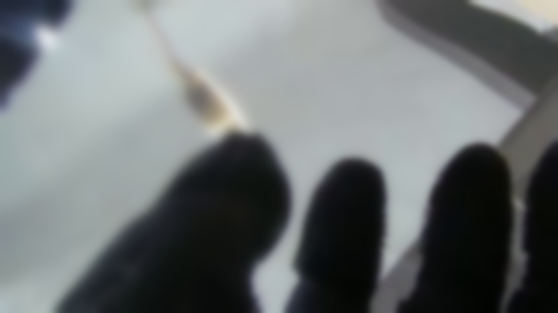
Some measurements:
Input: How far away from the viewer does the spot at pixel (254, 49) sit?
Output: Around 891 mm
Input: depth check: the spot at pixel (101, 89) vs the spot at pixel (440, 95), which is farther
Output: The spot at pixel (101, 89)
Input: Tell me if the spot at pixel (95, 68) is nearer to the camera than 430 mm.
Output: No
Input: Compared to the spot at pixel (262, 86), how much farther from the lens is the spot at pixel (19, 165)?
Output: Around 251 mm
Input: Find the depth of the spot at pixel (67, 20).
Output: Around 1060 mm
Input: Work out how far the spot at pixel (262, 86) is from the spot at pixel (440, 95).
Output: Around 333 mm
